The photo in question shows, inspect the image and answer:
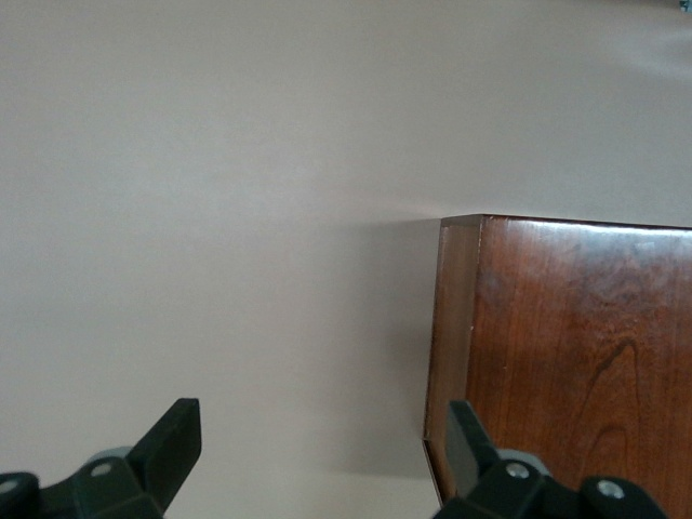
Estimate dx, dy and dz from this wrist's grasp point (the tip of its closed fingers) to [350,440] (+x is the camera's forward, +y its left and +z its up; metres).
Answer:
(0.486, -0.013, -0.212)

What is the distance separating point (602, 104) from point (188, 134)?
1.987ft

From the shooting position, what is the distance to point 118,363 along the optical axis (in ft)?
2.138

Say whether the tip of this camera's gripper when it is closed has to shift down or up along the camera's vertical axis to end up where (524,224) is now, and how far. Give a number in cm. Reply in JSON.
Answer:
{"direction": "up", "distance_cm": 10.1}

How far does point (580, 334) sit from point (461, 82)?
0.388 m

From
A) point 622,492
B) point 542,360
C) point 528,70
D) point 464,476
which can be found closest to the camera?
point 622,492

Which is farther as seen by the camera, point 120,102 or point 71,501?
point 120,102

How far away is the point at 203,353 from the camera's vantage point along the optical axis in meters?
0.646

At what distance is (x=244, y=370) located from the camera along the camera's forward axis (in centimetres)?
64.7

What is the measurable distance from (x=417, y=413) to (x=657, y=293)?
0.367 meters

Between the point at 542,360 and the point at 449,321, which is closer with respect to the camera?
the point at 542,360

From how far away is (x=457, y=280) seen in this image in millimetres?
487

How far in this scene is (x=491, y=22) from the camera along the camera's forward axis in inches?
23.40

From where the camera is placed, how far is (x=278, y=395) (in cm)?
64.8

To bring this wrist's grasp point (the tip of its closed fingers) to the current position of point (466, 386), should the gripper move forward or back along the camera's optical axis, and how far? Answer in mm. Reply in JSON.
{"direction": "forward", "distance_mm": 257}

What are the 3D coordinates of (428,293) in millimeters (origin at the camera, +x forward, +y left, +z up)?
(628, -119, -44)

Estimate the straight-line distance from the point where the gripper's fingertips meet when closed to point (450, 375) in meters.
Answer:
0.359

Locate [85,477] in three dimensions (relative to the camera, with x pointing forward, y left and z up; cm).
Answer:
(10.2, 6.5, -5.3)

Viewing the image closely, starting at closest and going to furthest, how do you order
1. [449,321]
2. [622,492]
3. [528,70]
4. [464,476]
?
[622,492] < [464,476] < [449,321] < [528,70]

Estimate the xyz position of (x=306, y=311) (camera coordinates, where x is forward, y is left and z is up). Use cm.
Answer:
(63.7, 6.5, -7.2)

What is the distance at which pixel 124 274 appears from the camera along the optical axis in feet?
2.100

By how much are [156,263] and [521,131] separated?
57.8 centimetres

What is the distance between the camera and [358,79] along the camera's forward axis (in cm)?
60.6

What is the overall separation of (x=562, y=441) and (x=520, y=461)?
0.325 meters

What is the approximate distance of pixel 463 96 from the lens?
23.76 inches

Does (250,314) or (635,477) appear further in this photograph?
(250,314)

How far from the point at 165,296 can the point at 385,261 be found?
1.116 feet
